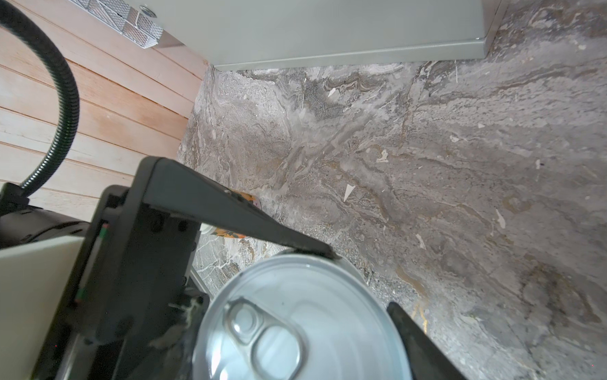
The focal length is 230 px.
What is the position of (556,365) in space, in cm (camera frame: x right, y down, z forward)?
(14.8, 9.6, 14.5)

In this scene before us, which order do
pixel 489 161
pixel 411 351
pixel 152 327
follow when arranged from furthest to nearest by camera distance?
pixel 489 161, pixel 152 327, pixel 411 351

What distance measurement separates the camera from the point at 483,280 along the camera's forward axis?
0.172 metres

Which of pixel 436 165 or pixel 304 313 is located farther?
pixel 436 165

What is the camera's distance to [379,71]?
0.866 ft

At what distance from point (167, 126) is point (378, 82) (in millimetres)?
623

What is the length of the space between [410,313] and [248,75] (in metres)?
0.454

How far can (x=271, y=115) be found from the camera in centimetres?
37.6

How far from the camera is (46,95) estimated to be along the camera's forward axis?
46.8 centimetres

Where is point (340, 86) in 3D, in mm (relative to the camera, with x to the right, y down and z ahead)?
(46, -125, 297)

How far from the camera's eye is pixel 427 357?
0.224 ft

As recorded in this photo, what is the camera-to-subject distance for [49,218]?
5.22 inches

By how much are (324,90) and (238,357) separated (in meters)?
0.299

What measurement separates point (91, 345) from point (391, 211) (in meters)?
0.217

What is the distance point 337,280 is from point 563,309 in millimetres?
163

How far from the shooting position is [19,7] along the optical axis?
0.411m

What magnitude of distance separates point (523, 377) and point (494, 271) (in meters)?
0.057

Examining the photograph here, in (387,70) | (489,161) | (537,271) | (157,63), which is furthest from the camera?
(157,63)

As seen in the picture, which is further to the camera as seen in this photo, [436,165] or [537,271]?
[436,165]

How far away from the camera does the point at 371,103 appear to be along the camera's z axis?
262 mm

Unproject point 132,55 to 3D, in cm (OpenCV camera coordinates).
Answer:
(-43.5, -32.0, 55.1)

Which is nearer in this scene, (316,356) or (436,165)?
(316,356)

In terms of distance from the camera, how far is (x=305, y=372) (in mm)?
78
